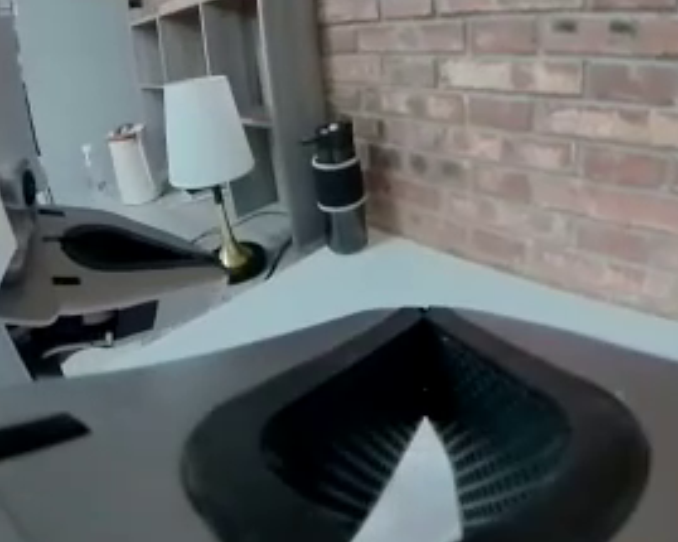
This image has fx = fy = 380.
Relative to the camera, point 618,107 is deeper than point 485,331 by 26.7 centimetres.
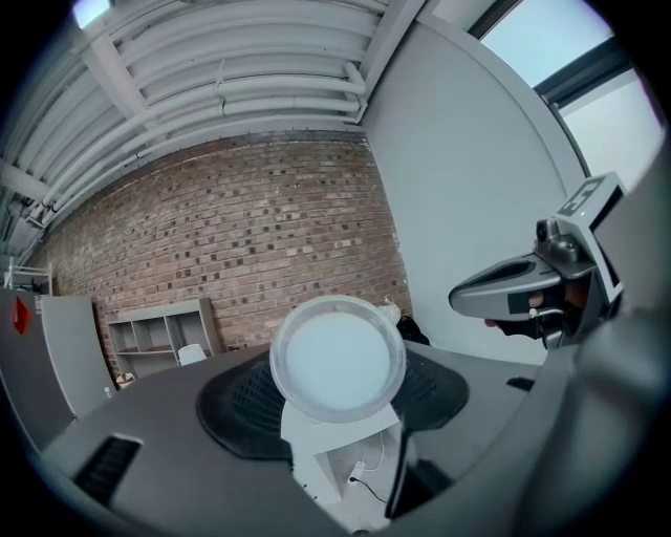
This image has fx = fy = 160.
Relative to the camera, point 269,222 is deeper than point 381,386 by 88.7 centimetres.
